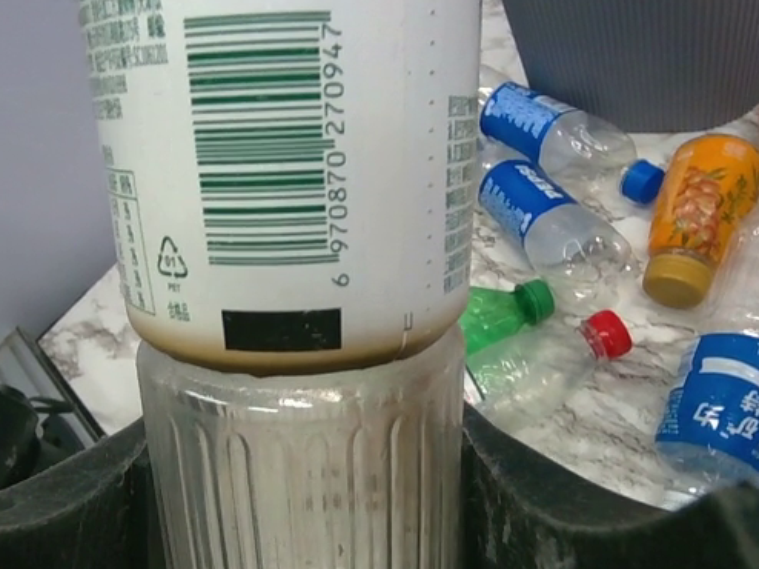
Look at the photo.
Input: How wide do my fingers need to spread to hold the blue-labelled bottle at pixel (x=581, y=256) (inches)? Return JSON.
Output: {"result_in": 2.1}
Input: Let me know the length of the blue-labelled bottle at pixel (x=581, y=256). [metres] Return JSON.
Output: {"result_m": 0.141}
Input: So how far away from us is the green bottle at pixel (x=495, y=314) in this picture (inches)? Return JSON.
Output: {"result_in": 17.0}
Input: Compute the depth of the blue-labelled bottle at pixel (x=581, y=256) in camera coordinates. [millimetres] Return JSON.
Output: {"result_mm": 419}
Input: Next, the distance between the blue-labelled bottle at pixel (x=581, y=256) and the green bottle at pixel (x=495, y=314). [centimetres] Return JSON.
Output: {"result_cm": 7.2}
